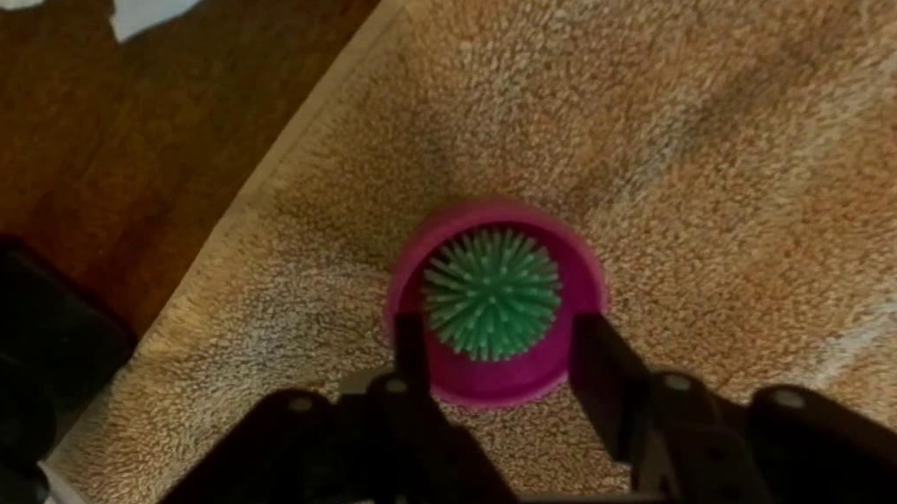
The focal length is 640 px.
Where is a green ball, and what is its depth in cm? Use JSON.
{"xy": [492, 279], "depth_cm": 16.4}
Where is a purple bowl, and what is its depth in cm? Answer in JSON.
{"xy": [472, 383], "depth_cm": 17.8}
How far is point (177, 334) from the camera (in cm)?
20.8
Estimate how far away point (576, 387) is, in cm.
16.6
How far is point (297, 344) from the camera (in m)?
0.211
